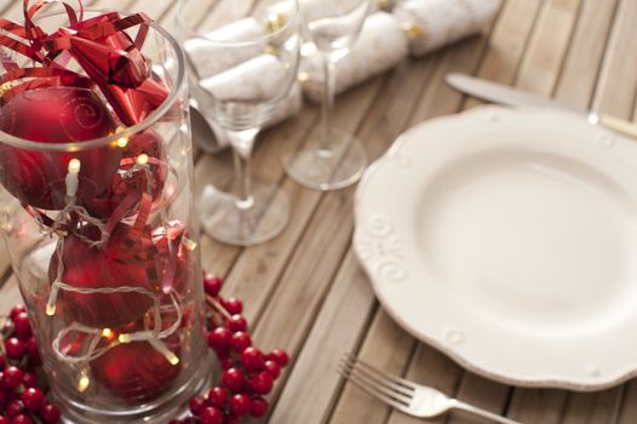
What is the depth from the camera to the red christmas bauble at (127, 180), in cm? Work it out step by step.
Opposite edges: (155, 132), (100, 218)
True span across the line of sight: about 5.7 cm
Span in the image = sqrt((155 - 100)^2 + (218 - 132)^2) = 102 px
Focal length: about 1300 px
Distance from the camera = focal length * true span / span in the image = 1300 * 5.7 / 102 = 72.6 cm
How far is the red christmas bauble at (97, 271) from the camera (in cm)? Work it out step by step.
Opposite edges: (48, 276), (158, 276)
True span across the line of sight: about 6.4 cm
Span in the image = 158 - 48 = 110 px
Distance from the camera = focal length * true span / span in the image = 1300 * 6.4 / 110 = 75.6 cm
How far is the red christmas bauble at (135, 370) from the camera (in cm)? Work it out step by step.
Opposite edges: (92, 375), (182, 363)
True span across the line of sight: about 5.7 cm
Span in the image = sqrt((182 - 92)^2 + (375 - 363)^2) = 91 px
Distance from the camera = focal length * true span / span in the image = 1300 * 5.7 / 91 = 81.4 cm
